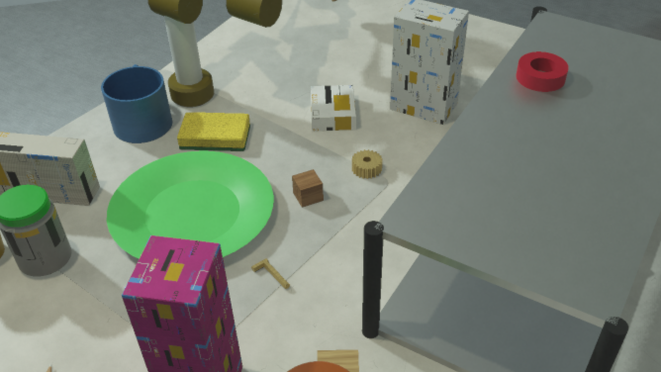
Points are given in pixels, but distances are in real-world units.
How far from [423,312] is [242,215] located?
28.5 cm

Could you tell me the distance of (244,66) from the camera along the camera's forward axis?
1.262 meters

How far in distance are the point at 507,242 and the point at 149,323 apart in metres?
0.348

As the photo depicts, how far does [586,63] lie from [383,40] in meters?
0.460

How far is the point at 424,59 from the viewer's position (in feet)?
3.519

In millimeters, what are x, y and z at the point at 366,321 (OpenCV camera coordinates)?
(41, 153, 816)

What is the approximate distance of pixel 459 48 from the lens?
3.537 feet

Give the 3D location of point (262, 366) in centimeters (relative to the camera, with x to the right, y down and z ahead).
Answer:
(-7.6, 20.4, 81.2)

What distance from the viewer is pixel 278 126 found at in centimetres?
113.6

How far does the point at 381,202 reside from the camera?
1006 mm

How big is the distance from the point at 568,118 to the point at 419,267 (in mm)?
254

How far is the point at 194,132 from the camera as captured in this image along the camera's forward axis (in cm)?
108.9

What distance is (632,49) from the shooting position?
96.0cm

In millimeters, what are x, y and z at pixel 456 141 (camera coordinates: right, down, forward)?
(144, -50, 825)

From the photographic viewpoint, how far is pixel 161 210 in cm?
99.6

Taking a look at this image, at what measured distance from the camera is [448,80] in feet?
3.534
